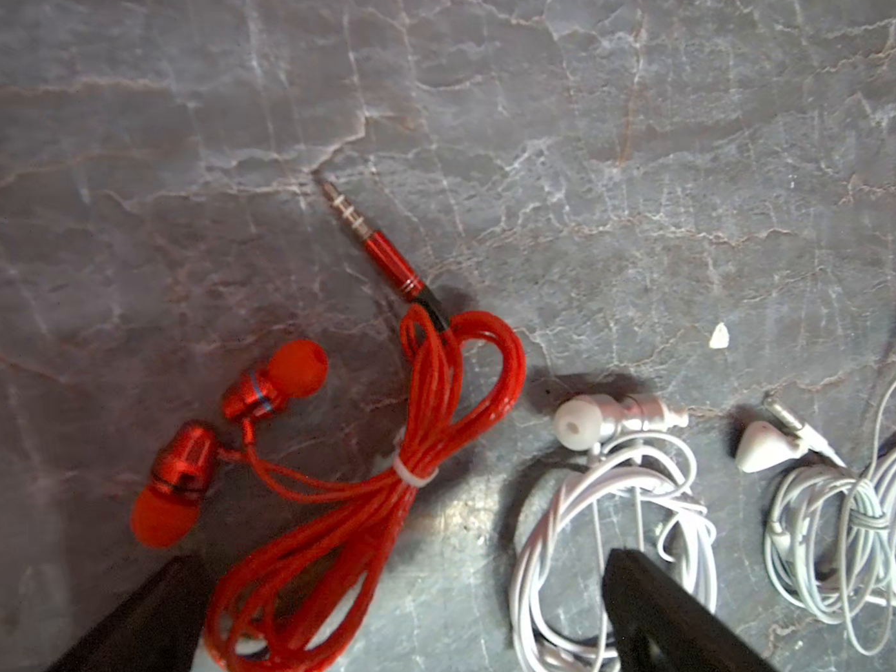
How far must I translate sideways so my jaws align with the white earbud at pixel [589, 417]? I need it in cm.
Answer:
right 4.8 cm
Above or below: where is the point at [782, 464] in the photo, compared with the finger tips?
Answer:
above
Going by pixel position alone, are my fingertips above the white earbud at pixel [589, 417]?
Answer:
no
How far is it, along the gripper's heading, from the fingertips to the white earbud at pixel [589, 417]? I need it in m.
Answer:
0.029 m
